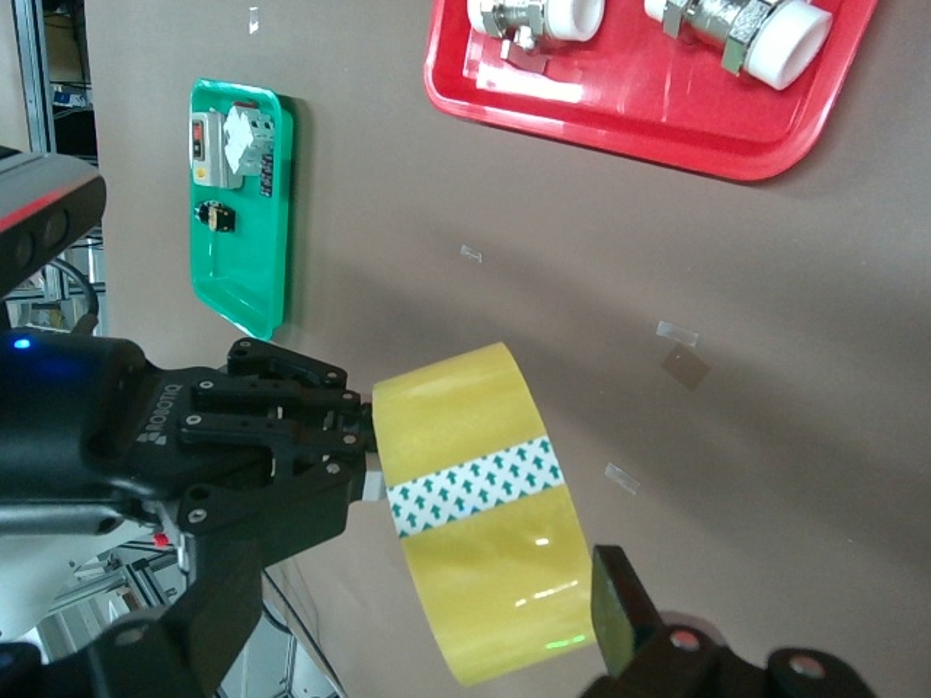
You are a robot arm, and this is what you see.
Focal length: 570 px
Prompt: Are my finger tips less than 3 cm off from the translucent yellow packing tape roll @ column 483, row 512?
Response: no

